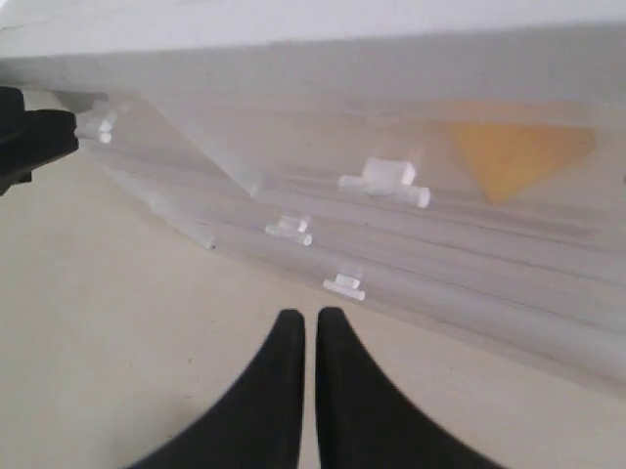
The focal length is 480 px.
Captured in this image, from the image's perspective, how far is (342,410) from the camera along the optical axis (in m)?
0.074

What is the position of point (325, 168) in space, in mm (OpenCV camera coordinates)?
(5, -17, 181)

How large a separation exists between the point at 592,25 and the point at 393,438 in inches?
2.55

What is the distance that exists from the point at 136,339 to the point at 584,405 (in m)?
0.342

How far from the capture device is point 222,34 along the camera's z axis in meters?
0.121

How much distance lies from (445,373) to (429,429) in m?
0.241

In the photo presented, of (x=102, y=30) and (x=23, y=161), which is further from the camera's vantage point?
(x=23, y=161)

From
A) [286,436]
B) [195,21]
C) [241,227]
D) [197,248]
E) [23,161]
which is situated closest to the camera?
[286,436]

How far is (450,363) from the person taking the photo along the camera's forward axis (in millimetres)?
294

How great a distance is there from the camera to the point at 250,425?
0.226 feet

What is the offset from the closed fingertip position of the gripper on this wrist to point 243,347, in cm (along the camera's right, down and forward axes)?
(-5.1, 7.0, 24.8)

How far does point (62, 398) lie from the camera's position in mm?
433

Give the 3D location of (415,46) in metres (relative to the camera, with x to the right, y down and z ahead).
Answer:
(0.019, -0.031, 0.089)

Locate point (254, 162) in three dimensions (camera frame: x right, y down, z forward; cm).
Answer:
(-2.4, -2.2, 20.7)

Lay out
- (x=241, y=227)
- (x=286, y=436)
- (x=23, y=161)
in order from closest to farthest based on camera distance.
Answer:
(x=286, y=436) < (x=23, y=161) < (x=241, y=227)

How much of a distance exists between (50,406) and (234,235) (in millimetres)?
243

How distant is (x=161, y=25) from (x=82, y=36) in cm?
4.8

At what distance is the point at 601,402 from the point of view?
25.0 centimetres

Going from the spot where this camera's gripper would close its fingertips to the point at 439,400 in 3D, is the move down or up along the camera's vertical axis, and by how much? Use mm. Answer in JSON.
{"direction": "down", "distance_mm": 78}

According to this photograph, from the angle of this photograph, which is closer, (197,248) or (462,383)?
(462,383)

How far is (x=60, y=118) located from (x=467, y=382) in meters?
0.272

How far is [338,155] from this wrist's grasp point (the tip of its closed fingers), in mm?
71

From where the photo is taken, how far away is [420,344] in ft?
1.011

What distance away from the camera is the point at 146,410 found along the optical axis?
0.381 m

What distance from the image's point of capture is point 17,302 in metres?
0.543

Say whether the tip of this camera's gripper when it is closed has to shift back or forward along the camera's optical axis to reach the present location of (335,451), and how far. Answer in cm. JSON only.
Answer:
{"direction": "back", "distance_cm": 5.2}

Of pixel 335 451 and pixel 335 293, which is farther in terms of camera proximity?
pixel 335 293
